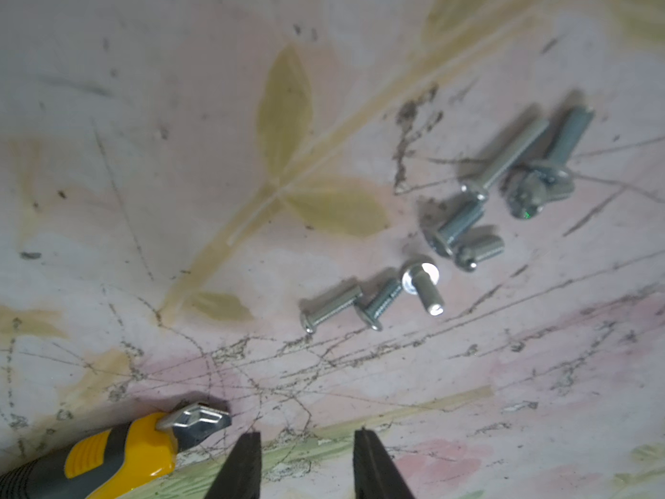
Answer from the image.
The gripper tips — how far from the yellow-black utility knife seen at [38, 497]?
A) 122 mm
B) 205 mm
A

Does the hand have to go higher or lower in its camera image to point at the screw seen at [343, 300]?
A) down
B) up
B

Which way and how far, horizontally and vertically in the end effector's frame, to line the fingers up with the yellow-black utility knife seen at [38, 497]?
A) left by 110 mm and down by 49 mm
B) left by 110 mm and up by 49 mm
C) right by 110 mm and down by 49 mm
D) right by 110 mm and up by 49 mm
A

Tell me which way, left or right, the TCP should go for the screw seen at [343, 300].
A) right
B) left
A

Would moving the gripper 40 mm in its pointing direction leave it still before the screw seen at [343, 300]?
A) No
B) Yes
A

